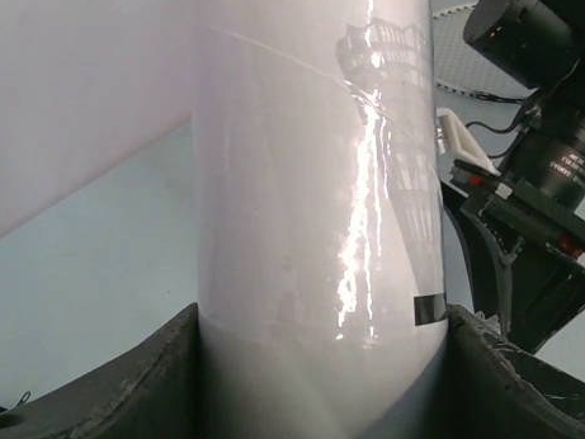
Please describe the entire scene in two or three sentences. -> A large, shiny white cylinder fills the centre of the view, with dark gripper parts on either side of its lower portion. Behind it lies a plain pale grey-green surface, with a pale whitish area at the upper left. Black mechanical equipment with cables and small red details stands at the right.
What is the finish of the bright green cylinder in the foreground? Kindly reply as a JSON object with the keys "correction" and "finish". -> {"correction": "The cylinder in the foreground is white, not bright green.", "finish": "glossy"}
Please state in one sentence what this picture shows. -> The picture shows a glossy white cylindrical object held close to the camera between dark gripper fingers, with black mechanical equipment in the background at the right.
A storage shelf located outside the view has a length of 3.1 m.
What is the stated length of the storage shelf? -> 3.1 m
